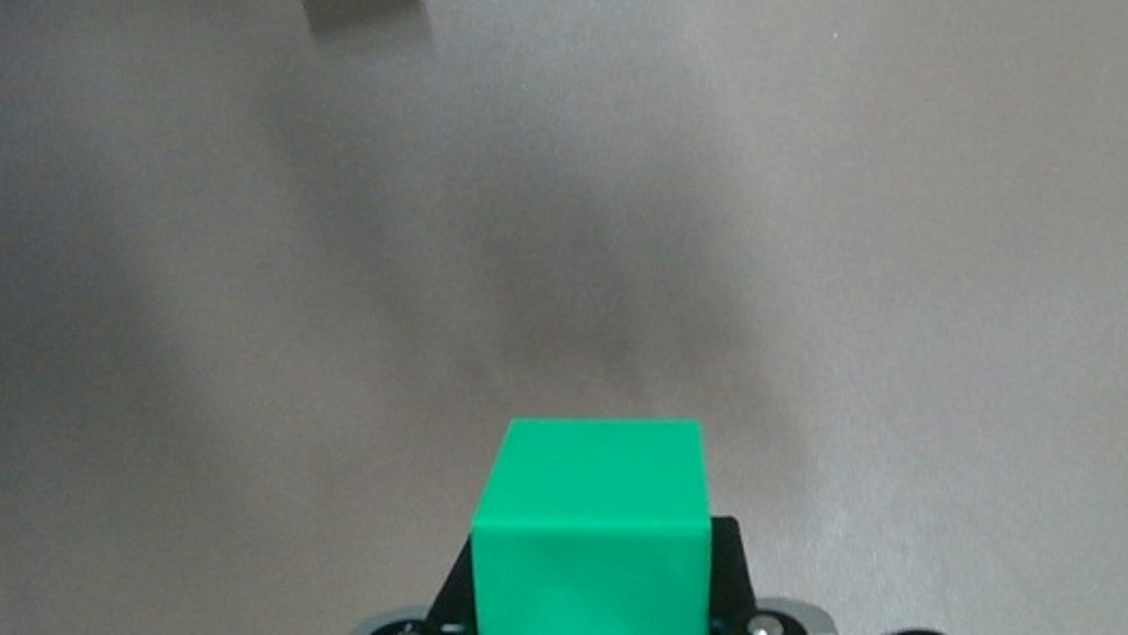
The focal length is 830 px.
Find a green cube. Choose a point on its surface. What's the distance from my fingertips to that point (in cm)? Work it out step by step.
Where the fingertips would meet: pixel (604, 563), depth ≈ 16.4 cm
Green cube: pixel (594, 509), depth ≈ 11.8 cm
Ahead = object depth - fingertip depth = 11.8 - 16.4 = -4.6 cm
Right of the fingertips ≈ 0.2 cm
Down from the fingertips ≈ -2.4 cm
Distance = √(ahead² + right² + down²) = √((-4.6)² + 0.2² + (-2.4)²) = 5.2 cm
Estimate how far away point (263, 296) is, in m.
0.24
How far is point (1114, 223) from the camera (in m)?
0.24
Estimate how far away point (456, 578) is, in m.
0.14
